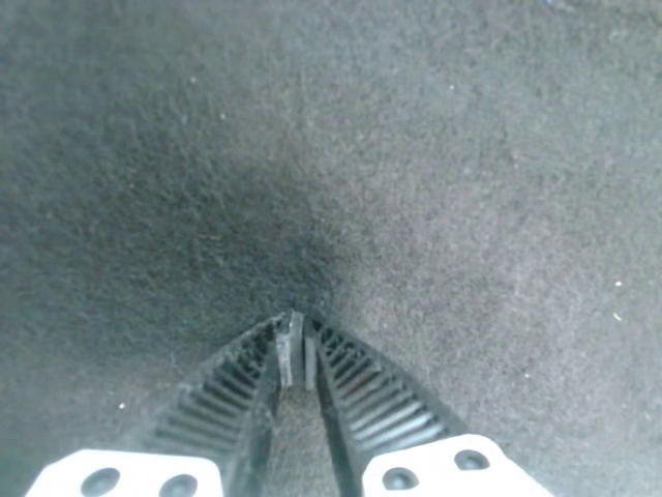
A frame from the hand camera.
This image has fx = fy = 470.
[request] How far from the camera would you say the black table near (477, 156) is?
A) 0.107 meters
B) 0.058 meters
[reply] A) 0.107 meters
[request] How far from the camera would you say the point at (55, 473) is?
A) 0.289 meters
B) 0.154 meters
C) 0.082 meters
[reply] C) 0.082 meters
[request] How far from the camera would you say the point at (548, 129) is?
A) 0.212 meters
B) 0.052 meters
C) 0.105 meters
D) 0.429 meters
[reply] C) 0.105 meters
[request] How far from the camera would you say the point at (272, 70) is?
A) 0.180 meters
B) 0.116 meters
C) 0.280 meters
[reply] B) 0.116 meters
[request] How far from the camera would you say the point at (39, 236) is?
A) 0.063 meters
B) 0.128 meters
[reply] B) 0.128 meters
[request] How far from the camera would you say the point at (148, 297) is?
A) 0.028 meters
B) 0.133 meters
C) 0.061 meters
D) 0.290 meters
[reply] B) 0.133 meters
